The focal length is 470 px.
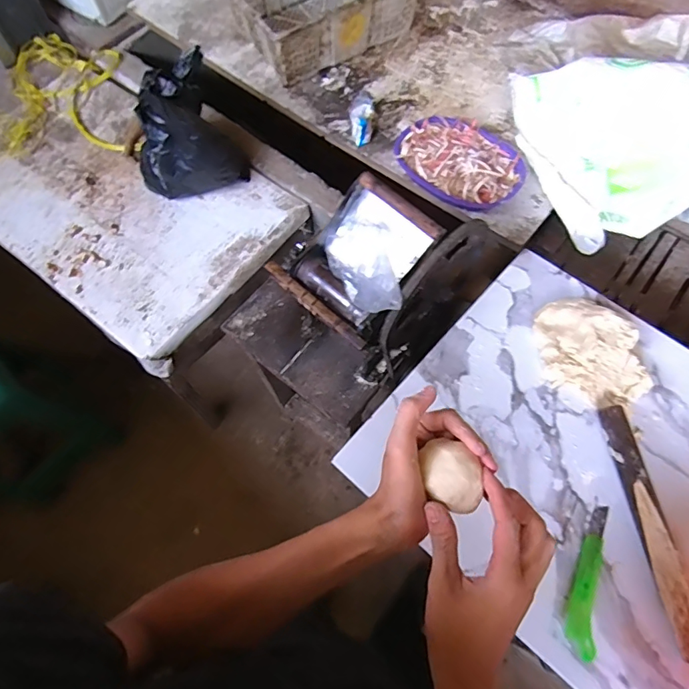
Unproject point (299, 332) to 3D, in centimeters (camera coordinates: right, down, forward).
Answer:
(-9.7, -2.6, 101.3)

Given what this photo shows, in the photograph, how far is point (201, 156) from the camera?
1069 mm

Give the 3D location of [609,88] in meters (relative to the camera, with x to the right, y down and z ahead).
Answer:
(0.580, -0.560, 1.034)

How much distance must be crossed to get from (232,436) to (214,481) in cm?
14.7

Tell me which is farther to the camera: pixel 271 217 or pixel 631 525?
pixel 271 217

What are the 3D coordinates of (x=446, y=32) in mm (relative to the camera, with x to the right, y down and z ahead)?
(300, -914, 1385)

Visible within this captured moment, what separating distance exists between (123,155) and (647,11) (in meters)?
1.479

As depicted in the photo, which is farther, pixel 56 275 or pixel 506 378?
pixel 56 275

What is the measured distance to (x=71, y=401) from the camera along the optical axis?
1626 mm

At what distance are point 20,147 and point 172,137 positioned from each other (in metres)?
0.561

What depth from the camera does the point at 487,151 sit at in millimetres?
1075

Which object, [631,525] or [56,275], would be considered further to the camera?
[56,275]

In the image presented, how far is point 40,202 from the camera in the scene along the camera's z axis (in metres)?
1.206

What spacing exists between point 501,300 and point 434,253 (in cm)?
18.5

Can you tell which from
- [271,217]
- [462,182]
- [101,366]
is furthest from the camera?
[101,366]

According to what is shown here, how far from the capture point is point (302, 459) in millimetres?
1503

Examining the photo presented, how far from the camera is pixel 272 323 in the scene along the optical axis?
1.025 m

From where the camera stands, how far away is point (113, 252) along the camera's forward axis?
1.124 m

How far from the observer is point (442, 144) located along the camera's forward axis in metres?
1.103

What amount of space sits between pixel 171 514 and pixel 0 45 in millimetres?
1466

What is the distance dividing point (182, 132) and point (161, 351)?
18.69 inches

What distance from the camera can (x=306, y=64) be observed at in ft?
4.220

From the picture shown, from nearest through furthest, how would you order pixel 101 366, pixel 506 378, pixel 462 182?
pixel 506 378
pixel 462 182
pixel 101 366
